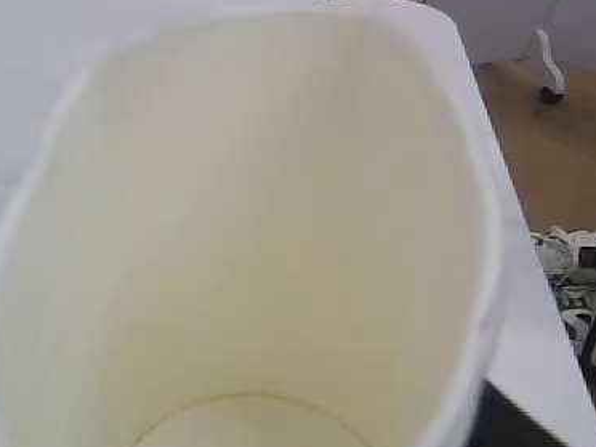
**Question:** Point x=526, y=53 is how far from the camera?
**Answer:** 2.27 m.

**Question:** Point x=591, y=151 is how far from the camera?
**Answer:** 2.10 m.

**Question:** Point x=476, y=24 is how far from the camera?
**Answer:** 2.12 m.

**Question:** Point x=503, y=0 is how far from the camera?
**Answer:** 2.10 m.

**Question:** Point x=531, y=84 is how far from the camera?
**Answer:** 2.35 m.

